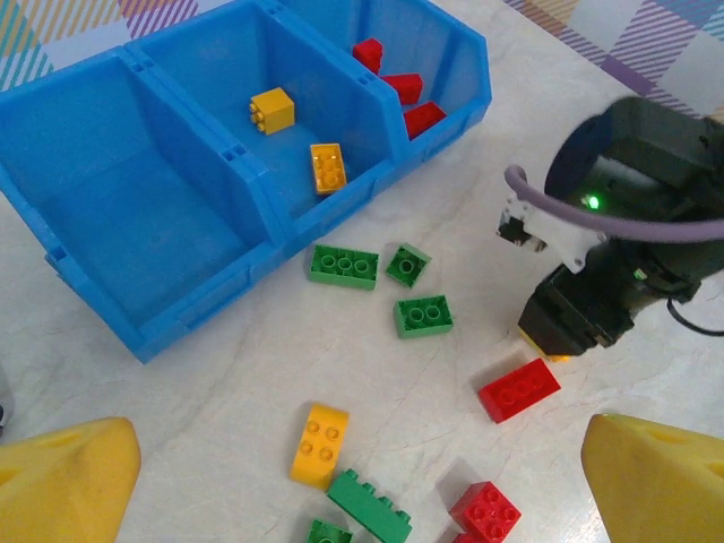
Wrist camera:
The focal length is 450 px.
Sorting the red lego @ (532, 384) and the green brick @ (388, 525) by pixel x in ascending order, which comes first, the red lego @ (532, 384) or the green brick @ (388, 525)?
1) the green brick
2) the red lego
=> 1
Cutting a strip off one side of this photo to lose the red lego @ (532, 384) but keep the green brick @ (388, 525), which side should I cut, left or right?
1) left
2) right
=> 2
Tearing strips off a print of this image starting at its bottom, which of the green brick @ (388, 525) or the yellow brick @ (322, 436) is torn away first?
1) the green brick
2) the yellow brick
=> 1
